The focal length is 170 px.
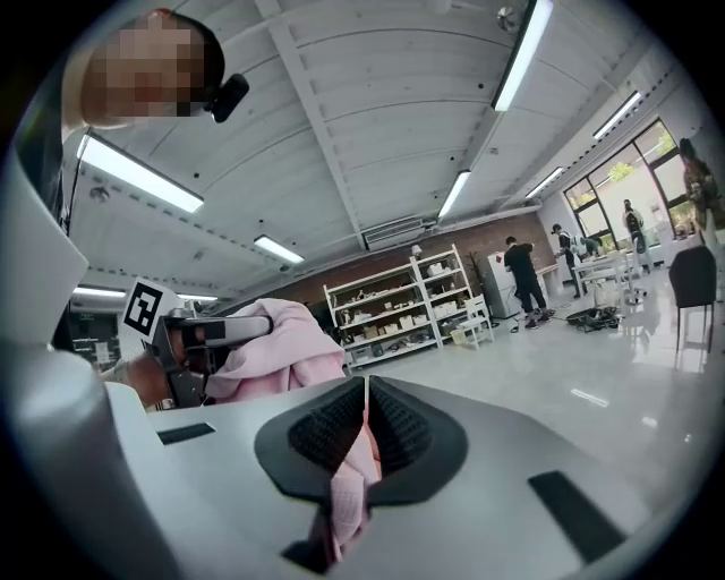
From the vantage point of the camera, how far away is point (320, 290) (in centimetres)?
453.5

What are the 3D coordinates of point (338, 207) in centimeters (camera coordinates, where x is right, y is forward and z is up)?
(-46.3, 274.9, 145.5)

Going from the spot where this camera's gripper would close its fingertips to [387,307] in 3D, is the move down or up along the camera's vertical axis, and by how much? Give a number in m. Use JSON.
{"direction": "down", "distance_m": 0.311}

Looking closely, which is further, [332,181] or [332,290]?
[332,290]

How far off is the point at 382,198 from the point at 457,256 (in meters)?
2.14

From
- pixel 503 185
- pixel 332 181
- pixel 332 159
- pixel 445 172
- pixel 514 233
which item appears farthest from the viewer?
pixel 514 233

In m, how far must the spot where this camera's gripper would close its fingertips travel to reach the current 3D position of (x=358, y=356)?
3.97

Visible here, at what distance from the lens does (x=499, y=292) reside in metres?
3.55

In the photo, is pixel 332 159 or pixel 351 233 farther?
pixel 351 233

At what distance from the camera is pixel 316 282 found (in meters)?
4.57

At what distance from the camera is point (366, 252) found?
4511 mm

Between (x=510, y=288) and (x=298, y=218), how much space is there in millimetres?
4962

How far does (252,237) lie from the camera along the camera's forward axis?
8.688 ft

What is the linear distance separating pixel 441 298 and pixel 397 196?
8.498ft

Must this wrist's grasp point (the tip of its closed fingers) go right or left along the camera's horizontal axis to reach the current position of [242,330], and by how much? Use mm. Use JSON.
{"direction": "left", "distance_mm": 131}

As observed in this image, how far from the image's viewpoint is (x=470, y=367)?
220.7 centimetres

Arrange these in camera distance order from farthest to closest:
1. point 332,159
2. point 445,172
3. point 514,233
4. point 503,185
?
point 514,233, point 503,185, point 445,172, point 332,159

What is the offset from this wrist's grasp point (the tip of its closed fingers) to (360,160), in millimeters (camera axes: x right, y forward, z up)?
(-48, 1786, 1765)

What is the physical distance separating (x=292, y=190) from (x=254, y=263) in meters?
1.93

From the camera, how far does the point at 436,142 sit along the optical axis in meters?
1.79

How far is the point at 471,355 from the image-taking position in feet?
8.44

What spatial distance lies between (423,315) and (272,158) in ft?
12.31

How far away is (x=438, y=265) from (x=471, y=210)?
2235 millimetres

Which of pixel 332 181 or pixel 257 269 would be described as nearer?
pixel 332 181

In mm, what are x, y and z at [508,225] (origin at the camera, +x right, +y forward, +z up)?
(4363, 4127, 2027)

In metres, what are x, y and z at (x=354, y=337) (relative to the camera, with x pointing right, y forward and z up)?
(-0.270, 4.097, -1.097)

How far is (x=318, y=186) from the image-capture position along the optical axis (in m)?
2.14
